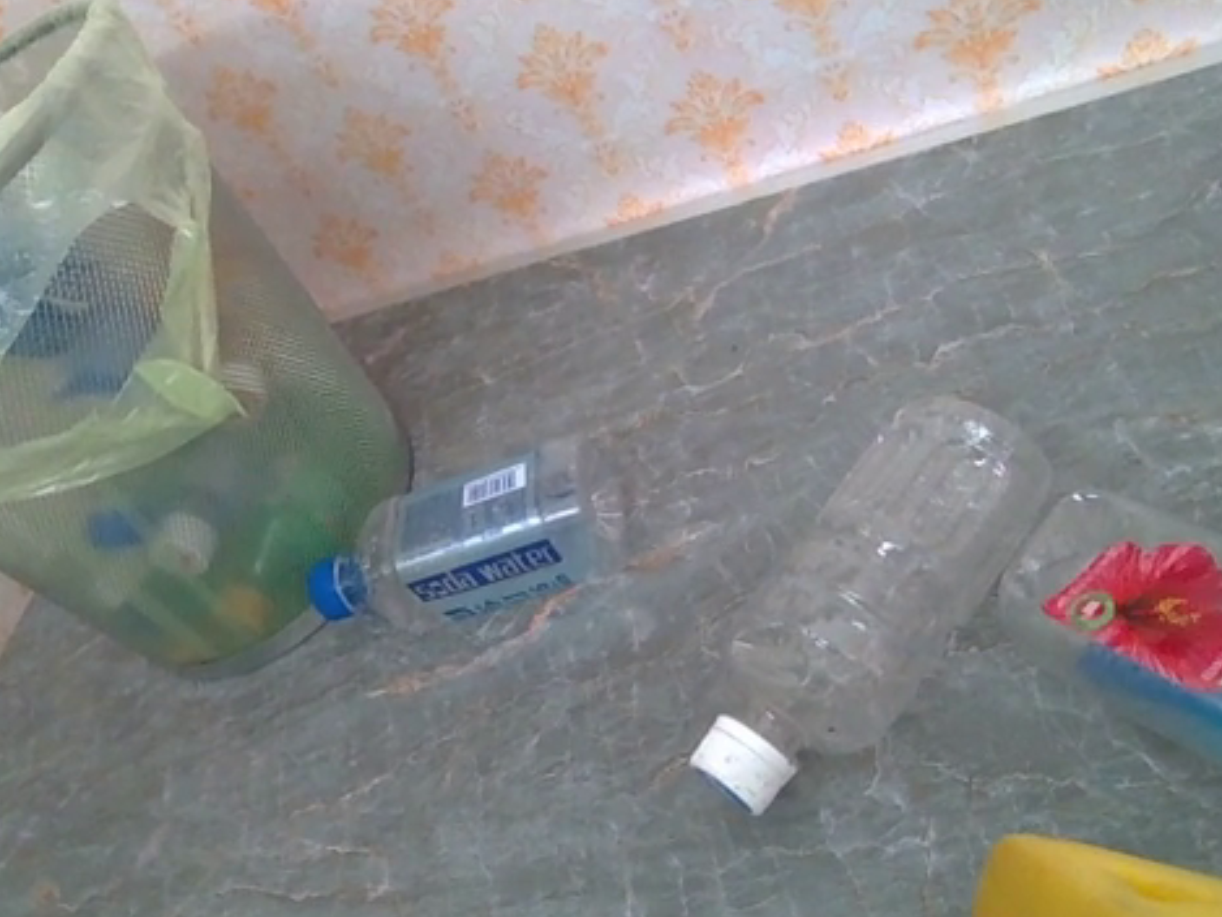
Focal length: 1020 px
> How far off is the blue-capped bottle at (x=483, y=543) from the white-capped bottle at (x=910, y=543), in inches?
7.2 in
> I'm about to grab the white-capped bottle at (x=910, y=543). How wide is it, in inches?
2.3 in
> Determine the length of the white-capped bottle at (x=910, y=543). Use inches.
6.4 in
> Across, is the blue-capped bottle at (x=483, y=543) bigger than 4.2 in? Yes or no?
no
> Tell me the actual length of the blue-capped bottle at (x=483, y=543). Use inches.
6.6 in
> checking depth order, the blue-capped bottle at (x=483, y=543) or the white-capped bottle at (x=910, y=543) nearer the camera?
the white-capped bottle
